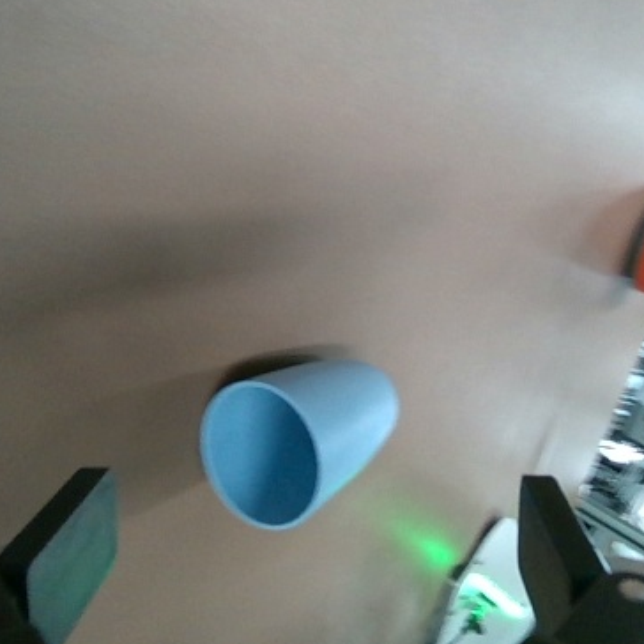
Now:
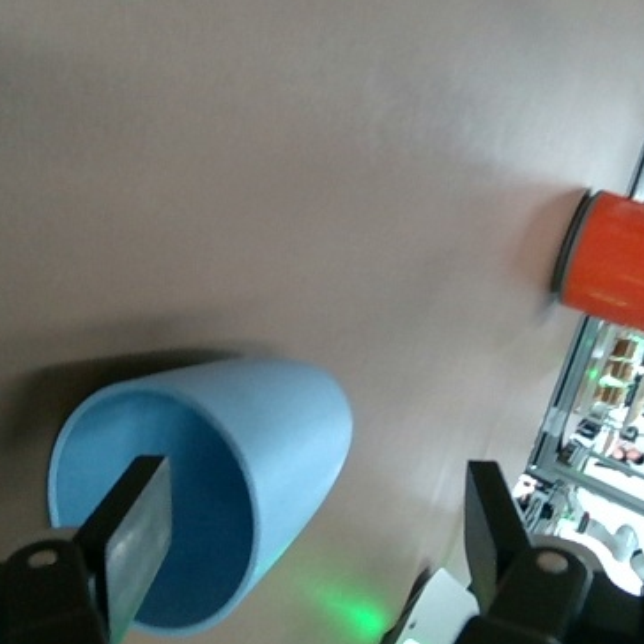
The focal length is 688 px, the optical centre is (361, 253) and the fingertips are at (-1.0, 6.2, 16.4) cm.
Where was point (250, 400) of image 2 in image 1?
[323, 393]
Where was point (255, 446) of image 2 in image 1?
[319, 423]
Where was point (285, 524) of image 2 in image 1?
[341, 472]
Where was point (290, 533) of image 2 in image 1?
[346, 477]
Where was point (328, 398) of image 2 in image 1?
[377, 390]
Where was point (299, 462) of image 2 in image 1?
[352, 433]
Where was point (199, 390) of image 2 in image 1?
[291, 386]
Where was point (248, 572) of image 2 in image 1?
[315, 497]
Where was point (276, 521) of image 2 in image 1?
[334, 469]
